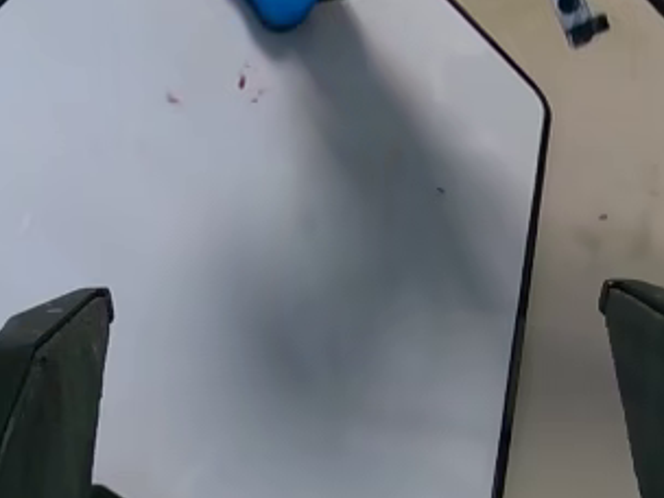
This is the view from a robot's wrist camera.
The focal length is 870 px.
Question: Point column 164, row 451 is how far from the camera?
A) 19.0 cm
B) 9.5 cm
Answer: A)

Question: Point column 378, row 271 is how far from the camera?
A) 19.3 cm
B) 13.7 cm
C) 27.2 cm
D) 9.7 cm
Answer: C)

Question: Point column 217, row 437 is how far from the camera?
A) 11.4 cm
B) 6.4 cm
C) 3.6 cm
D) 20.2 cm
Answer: D)

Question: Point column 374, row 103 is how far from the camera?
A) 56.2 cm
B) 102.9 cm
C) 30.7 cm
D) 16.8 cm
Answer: C)

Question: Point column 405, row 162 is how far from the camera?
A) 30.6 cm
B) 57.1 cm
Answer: A)

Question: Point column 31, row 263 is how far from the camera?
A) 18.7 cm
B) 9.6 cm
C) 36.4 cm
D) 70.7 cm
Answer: A)

